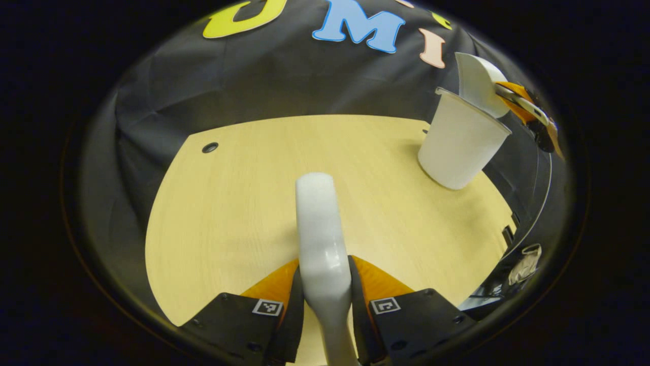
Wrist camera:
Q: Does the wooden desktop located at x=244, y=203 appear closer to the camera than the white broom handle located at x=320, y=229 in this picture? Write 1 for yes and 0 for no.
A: 0
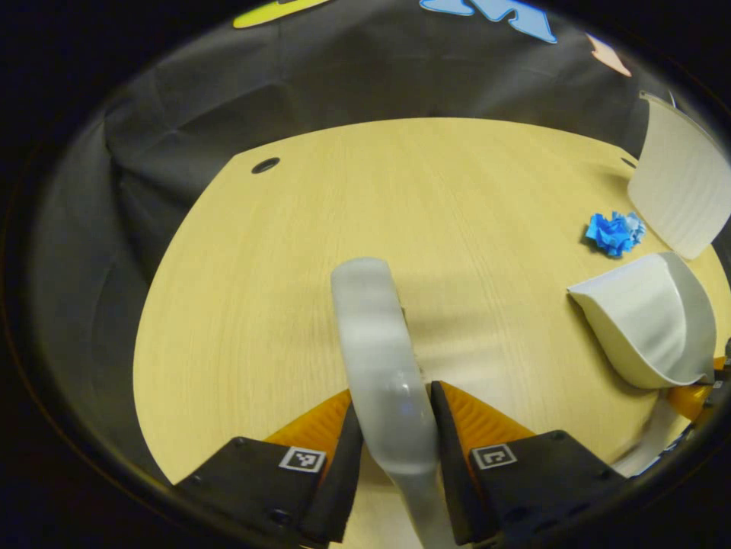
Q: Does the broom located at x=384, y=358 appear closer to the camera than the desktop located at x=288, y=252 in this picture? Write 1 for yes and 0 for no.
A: 1
